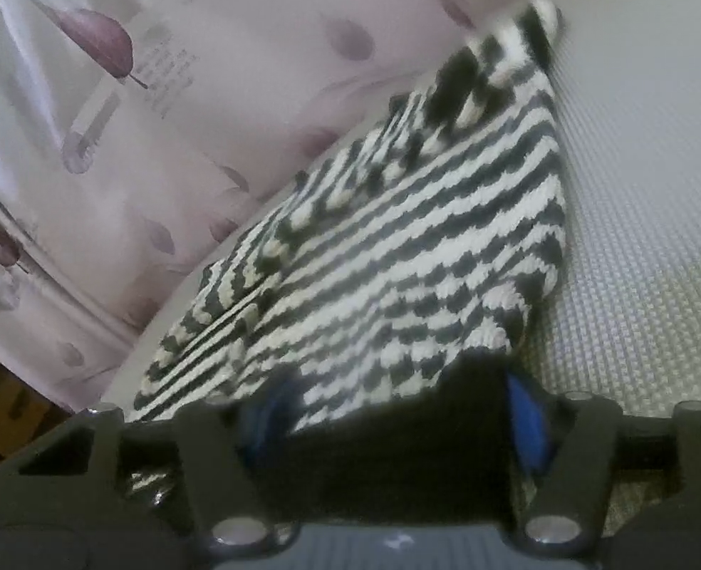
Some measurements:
Operator: Of pixel (x=157, y=156) and pixel (x=282, y=283), which one is farther from the camera?
Robot: Pixel (x=157, y=156)
Operator: Along the viewing direction, how far away is pixel (x=168, y=453) in centimeters?
Robot: 8.3 centimeters
Operator: What's the range from the camera to pixel (x=565, y=525) in centimeters?
Robot: 5.6 centimeters
Operator: Tell which is farther away: pixel (x=580, y=187) or pixel (x=338, y=545).
Robot: Pixel (x=580, y=187)
Operator: depth from camera for pixel (x=700, y=422)
Give it in centimeters.
Robot: 7.6 centimeters
